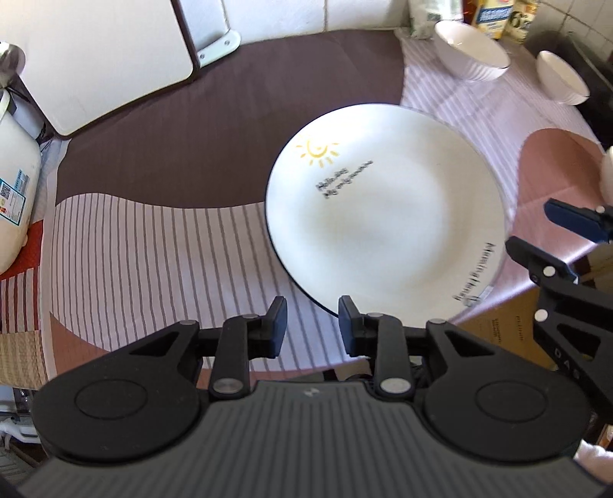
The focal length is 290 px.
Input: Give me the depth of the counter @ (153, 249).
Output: 25.9 cm
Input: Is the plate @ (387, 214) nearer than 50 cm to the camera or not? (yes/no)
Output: Yes
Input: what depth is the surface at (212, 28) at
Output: 32.6 cm
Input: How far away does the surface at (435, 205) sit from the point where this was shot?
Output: 24.3 cm
